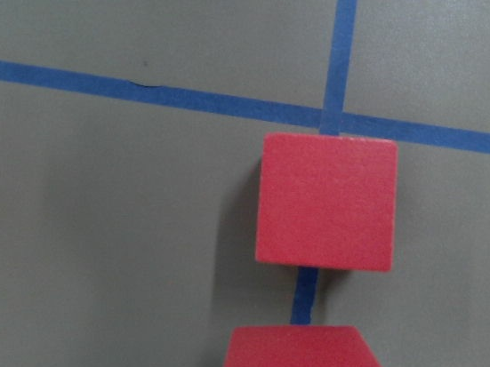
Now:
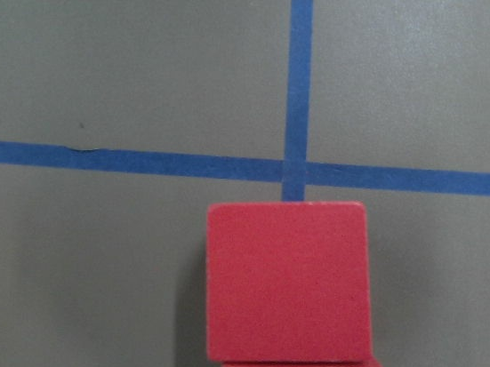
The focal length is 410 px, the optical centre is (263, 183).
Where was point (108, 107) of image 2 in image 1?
[170, 49]
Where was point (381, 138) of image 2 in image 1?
[411, 96]
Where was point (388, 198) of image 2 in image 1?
[412, 150]
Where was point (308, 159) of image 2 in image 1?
[344, 110]
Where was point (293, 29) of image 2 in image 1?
out of view
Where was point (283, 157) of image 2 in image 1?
[322, 106]
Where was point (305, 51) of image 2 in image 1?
[350, 13]
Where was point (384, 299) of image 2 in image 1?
[400, 236]
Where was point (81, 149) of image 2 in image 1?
[143, 85]
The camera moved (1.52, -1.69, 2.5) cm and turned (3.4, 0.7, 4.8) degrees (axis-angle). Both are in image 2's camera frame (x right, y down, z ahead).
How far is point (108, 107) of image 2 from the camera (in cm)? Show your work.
Same point in image 1: (170, 49)
Lens distortion: small
Without the rotation = (170, 49) rotated by (-3.4, -0.7, -4.8) degrees = (157, 83)
Disparity in x = 157 - 108 = 49 px
Pixels from centre = 157 - 263 = -106 px
Depth = (focal length * move right - pixels from centre * move ahead) / disparity = (410 * 1.52 - (-106) * 2.5) / 49 = (623.2 - (-265)) / 49 = 888.2 / 49 = 18.1 cm
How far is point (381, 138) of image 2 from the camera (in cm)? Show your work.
Same point in image 1: (411, 96)
Lens distortion: small
Without the rotation = (411, 96) rotated by (-3.4, -0.7, -4.8) degrees = (397, 110)
Disparity in y = 110 - 138 = -28 px
Pixels from centre = 110 - 183 = -73 px
Depth = (focal length * move down - pixels from centre * move ahead) / disparity = (410 * (-1.69) - (-73) * 2.5) / (-28) = (-692.9 - (-182.5)) / (-28) = -510.4 / (-28) = 18.2 cm
